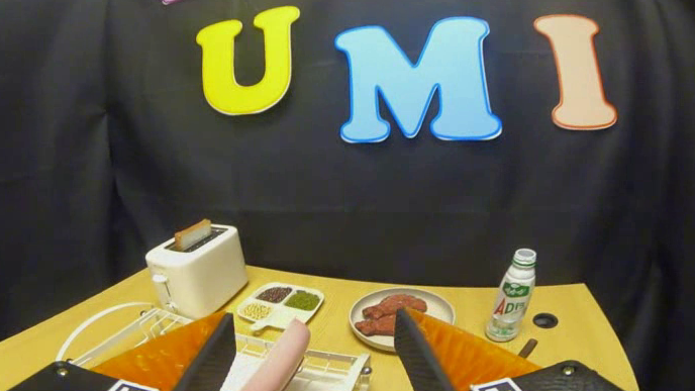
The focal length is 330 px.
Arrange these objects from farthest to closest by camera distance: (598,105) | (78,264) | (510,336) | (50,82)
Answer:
1. (78,264)
2. (50,82)
3. (598,105)
4. (510,336)

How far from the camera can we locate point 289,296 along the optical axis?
680mm

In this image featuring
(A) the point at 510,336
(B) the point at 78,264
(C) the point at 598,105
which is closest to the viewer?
(A) the point at 510,336

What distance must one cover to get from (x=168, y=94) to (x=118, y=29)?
1.481ft

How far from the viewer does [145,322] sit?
0.488 m

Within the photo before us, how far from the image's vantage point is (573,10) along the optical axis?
1.737ft

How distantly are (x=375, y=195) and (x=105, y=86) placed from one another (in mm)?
1020

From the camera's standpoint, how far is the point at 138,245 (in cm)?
96.7

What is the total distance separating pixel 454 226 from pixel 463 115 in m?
0.279

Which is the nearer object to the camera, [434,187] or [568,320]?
[568,320]

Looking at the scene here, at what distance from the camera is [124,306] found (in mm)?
605

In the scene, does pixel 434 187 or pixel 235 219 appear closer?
pixel 434 187

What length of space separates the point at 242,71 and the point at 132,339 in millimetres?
758

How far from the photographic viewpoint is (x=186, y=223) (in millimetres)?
889

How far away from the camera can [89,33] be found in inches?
29.85

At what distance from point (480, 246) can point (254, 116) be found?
0.645m

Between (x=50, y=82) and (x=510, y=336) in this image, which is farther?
(x=50, y=82)

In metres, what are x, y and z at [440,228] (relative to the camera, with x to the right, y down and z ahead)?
(0.210, 0.086, 0.721)

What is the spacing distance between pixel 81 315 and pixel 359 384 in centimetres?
64.6

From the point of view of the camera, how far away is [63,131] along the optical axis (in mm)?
752

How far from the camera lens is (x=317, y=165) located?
764 millimetres

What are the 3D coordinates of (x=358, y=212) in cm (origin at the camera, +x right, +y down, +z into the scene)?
(2.5, 4.6, 76.2)

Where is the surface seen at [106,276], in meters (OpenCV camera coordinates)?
(-0.850, 0.343, 0.922)
